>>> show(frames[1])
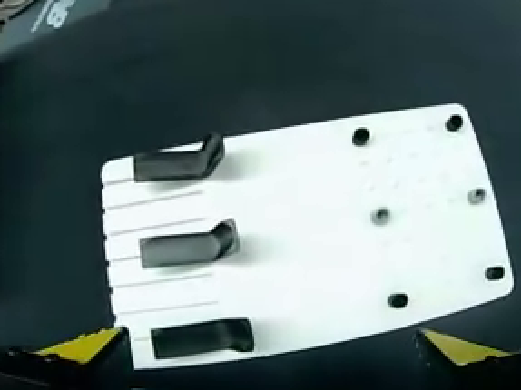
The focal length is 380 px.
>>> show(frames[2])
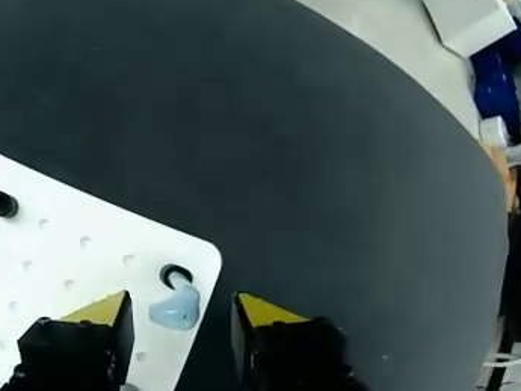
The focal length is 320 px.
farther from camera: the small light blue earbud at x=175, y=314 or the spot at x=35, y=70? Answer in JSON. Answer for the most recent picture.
{"value": "spot at x=35, y=70"}
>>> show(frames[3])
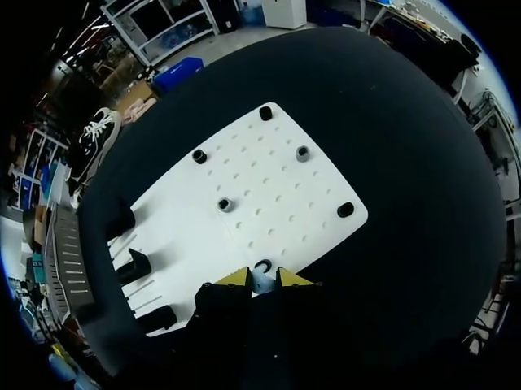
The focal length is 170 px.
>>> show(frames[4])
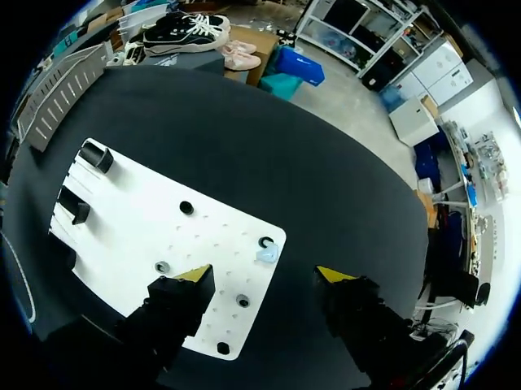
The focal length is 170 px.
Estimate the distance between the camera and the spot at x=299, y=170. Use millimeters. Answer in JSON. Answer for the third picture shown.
{"value_mm": 146}
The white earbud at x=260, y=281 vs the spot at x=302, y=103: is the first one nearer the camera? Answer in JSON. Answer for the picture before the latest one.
{"value": true}
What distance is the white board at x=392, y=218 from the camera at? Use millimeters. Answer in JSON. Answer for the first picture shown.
{"value_mm": 260}
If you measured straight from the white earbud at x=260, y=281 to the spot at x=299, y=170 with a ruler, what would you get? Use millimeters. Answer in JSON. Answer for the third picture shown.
{"value_mm": 97}
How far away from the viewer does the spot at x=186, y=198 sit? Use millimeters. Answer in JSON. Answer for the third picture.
{"value_mm": 159}
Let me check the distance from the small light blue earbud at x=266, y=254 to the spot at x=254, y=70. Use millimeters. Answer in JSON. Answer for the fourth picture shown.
{"value_mm": 960}
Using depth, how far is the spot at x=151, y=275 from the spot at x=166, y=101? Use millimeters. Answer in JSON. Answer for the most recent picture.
{"value_mm": 218}
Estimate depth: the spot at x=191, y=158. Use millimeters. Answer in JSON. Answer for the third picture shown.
{"value_mm": 168}
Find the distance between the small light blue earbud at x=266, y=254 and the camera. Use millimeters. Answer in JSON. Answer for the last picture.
{"value_mm": 128}
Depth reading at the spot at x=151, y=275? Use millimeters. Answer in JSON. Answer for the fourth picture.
{"value_mm": 126}
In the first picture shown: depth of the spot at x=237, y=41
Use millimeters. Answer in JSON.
{"value_mm": 316}
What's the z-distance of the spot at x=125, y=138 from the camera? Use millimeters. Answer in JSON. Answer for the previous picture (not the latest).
{"value_mm": 222}
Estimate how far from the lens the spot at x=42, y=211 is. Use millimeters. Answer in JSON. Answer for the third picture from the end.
{"value_mm": 110}
